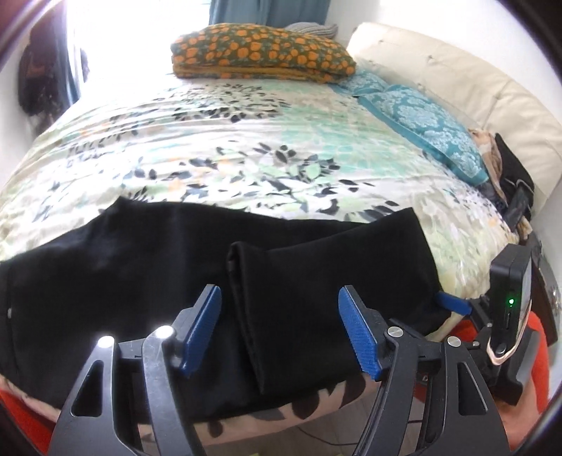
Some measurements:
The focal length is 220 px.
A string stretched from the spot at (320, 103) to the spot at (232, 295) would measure 31 inches.
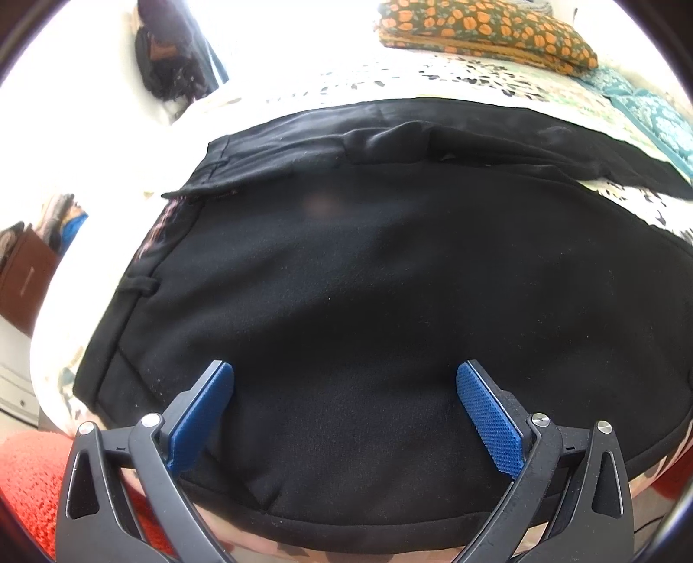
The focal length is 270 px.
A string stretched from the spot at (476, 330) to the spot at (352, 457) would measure 3 inches.
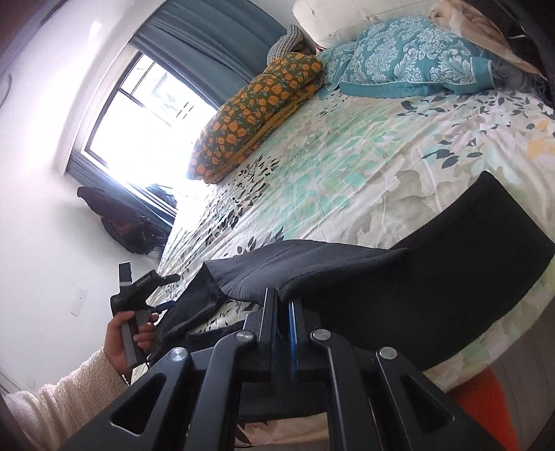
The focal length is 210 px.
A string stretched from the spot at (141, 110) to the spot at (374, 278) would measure 127 inches.
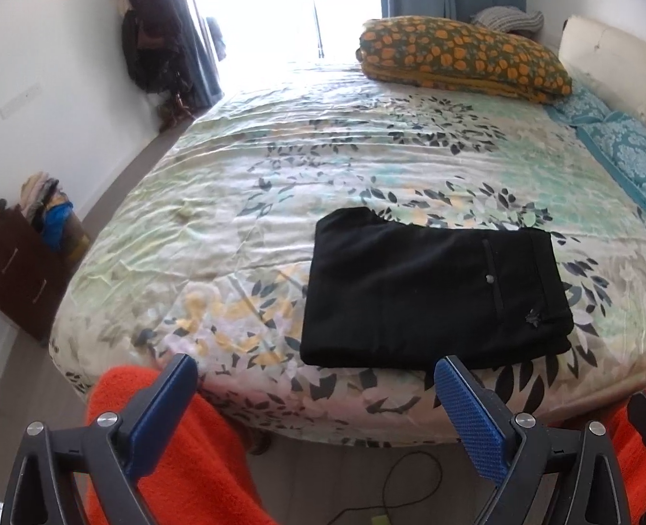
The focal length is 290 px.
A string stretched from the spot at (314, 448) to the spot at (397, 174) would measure 27 inches.
